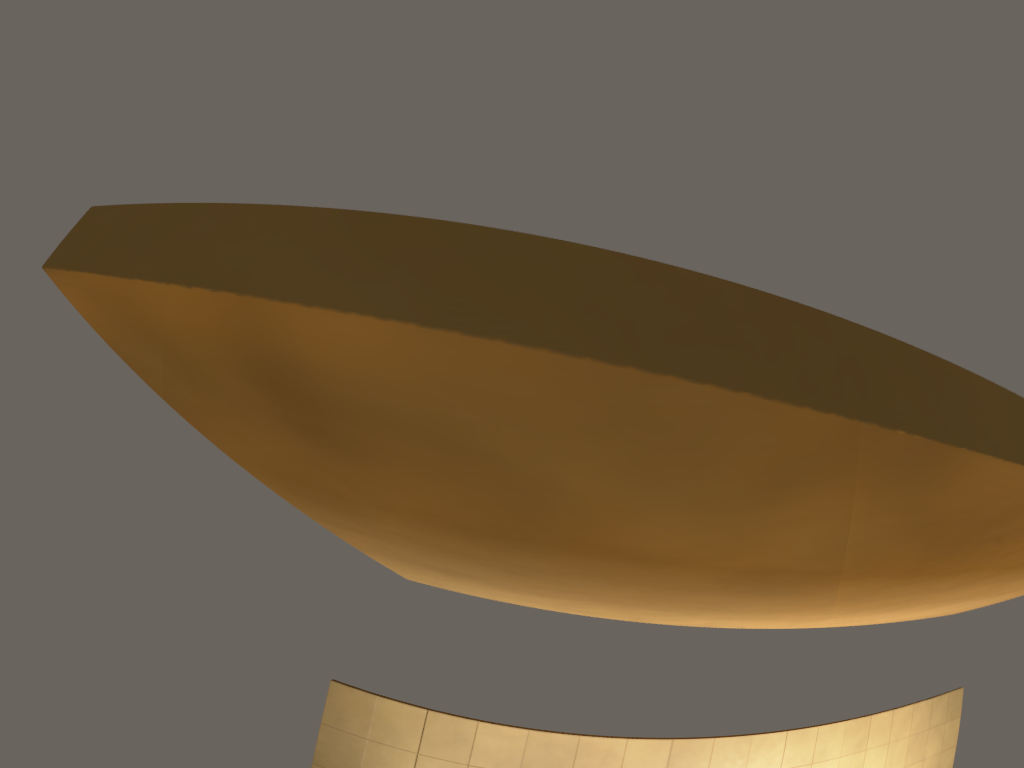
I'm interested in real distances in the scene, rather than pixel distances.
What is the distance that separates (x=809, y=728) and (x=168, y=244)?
12.492ft

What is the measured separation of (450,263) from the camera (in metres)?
0.257

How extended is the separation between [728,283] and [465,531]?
0.559 metres

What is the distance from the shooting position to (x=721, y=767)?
6.062 ft

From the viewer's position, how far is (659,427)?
0.898ft

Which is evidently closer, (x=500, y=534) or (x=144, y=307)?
(x=144, y=307)

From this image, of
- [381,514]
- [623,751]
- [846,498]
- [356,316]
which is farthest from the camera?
[623,751]

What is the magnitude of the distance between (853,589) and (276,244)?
1.258m

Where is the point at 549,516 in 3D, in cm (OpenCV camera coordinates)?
(4.4, 15.5, 50.3)

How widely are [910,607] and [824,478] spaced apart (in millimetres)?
2050

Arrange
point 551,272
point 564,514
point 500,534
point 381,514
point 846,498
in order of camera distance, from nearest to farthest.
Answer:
1. point 551,272
2. point 846,498
3. point 564,514
4. point 500,534
5. point 381,514

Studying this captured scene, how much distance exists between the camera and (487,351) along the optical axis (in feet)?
0.787

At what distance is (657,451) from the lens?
0.997 ft

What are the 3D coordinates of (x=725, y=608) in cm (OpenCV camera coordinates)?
(70.1, 73.7, 121.4)

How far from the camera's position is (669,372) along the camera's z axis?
22.7 cm

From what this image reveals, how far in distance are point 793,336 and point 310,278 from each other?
30.8cm

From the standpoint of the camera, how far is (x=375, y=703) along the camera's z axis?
2.032 meters

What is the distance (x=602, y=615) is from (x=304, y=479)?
6.654 feet

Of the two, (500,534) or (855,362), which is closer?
(855,362)

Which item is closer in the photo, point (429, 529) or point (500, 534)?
point (500, 534)

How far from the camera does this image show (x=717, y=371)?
0.230 m

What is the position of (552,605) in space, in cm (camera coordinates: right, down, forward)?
(19.4, 106.0, 194.2)

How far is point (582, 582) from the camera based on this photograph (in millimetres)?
990
